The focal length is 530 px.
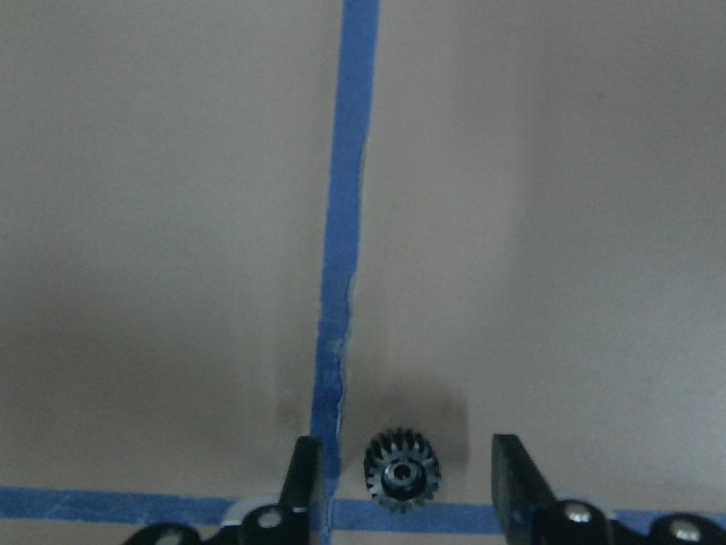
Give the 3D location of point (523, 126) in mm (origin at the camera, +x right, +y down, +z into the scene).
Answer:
(45, -43, 152)

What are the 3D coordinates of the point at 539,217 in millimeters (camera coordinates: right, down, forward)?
(51, -17, 155)

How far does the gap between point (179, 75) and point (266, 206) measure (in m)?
0.042

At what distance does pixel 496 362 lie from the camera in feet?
0.524

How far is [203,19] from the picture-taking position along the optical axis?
143mm

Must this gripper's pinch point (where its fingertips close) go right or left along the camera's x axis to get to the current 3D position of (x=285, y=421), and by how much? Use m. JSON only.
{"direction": "left", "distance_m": 0.037}

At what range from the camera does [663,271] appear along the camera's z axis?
0.160m

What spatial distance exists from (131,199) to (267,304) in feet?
0.157

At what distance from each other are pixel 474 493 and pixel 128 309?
11.8 cm

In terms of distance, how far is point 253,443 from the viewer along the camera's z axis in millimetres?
158

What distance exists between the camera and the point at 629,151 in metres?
0.154

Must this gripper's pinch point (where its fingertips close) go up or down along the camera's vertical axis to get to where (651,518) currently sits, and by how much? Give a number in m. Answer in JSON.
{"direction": "down", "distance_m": 0.021}

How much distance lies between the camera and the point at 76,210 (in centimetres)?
14.7

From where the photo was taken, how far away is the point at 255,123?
5.78 inches

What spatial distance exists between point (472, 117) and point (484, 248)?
0.038 m

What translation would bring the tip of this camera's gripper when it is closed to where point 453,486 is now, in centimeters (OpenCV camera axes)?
(1.5, 0.8, 0.4)

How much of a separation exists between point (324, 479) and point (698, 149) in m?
0.148

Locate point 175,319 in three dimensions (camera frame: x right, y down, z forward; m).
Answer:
(-0.055, 0.013, 0.152)

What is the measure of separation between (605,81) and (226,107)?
0.355ft

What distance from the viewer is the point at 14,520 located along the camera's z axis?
0.512 feet

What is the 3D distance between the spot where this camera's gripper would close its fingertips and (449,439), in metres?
0.015

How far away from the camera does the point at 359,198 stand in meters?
0.151
